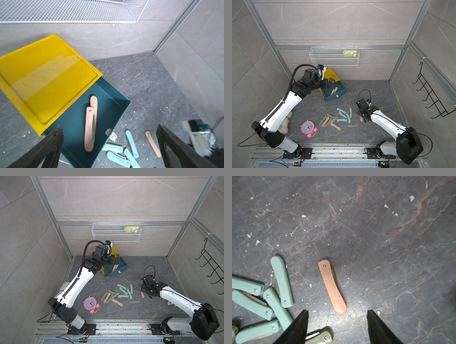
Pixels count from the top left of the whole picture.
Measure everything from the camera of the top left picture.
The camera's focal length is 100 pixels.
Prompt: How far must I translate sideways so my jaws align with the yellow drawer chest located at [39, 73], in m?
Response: left: 0.173 m

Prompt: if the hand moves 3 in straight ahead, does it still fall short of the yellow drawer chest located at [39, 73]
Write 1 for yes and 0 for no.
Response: 1

